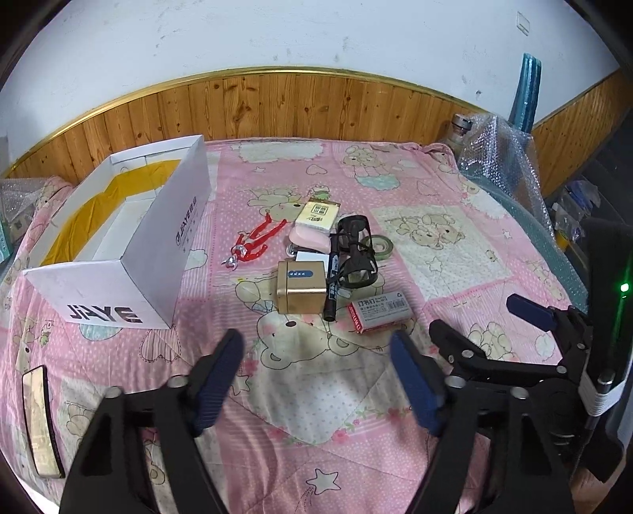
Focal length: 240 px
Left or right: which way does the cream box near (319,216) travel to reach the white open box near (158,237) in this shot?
Left
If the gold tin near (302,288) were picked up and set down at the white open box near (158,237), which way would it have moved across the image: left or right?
Left
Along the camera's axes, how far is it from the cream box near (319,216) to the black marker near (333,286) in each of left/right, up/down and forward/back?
1 inch to the right, 4 inches down, 3 inches back
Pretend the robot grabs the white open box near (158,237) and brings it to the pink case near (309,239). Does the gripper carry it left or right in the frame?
Right
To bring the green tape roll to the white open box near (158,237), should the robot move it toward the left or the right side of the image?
Left
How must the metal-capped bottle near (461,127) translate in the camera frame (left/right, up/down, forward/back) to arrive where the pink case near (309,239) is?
18 inches to the left, 15 inches down, 9 inches back
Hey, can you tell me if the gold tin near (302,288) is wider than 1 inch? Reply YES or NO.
YES
